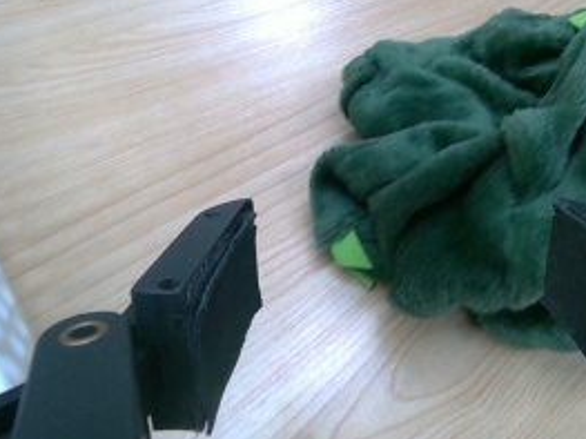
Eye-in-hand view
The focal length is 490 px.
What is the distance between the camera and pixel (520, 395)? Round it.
Pixel (520, 395) is at a depth of 7 inches.
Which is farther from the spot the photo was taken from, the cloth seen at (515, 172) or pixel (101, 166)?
Of the cloth seen at (515, 172) and pixel (101, 166), the one farther from the camera is pixel (101, 166).
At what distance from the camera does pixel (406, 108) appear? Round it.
Judging by eye, pixel (406, 108) is 8 inches from the camera.
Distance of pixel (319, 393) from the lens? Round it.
The z-distance from the camera to pixel (319, 393) is 7 inches.
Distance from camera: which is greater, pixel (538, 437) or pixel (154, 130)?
Of pixel (538, 437) and pixel (154, 130), the camera is farther from pixel (154, 130).
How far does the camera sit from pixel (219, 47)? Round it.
The distance between the camera and pixel (219, 47) comes out to 11 inches.
